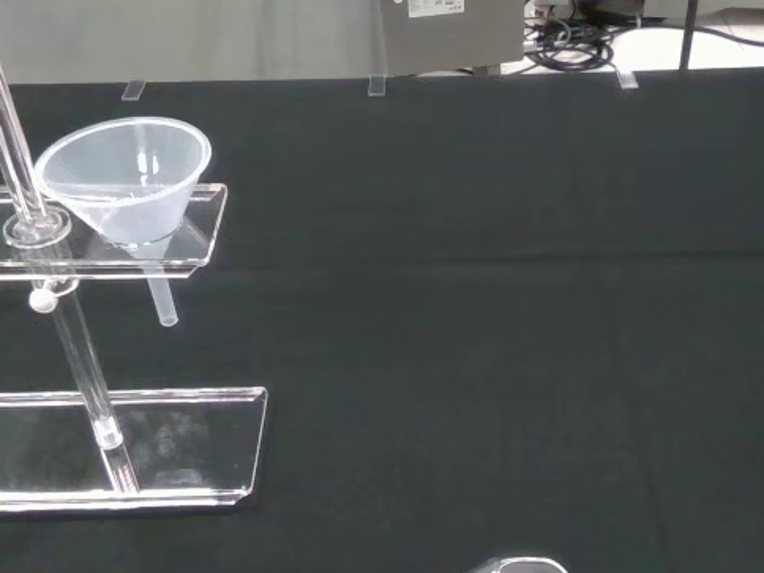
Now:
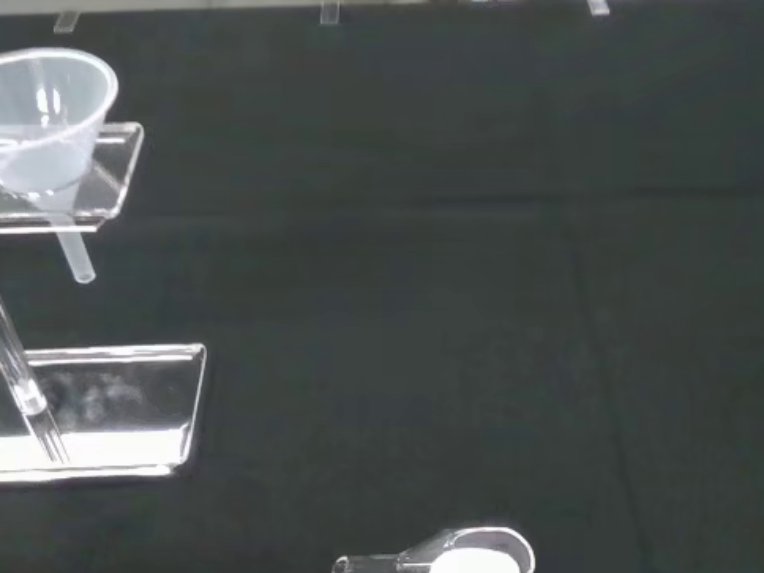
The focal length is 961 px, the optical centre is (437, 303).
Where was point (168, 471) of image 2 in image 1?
[233, 502]
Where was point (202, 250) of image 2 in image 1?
[262, 301]
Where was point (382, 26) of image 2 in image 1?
[425, 97]
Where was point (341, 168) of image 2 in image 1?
[389, 227]
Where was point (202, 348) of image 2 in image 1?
[264, 390]
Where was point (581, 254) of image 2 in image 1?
[614, 309]
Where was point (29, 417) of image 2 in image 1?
[106, 451]
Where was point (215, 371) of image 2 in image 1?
[275, 412]
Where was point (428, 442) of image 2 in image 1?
[473, 480]
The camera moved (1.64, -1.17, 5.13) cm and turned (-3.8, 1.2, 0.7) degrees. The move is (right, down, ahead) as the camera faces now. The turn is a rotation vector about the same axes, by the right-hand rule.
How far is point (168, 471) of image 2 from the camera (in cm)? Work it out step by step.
Match in image 1: (233, 502)
Lens distortion: small
With the camera's turn undone = (233, 502) rotated by (3.8, -1.2, -0.7) degrees = (216, 440)
Shift in x = 216 − 168 = 48 px
Pixels from centre = 216 − 437 = -221 px
Depth = (focal length × move right − pixels from centre × move ahead) ÷ shift = (961 × 1.64 − (-221) × 5.13) ÷ 48 = (1576.04 − (-1133.73)) ÷ 48 = 2709.77 ÷ 48 = 56.5 cm
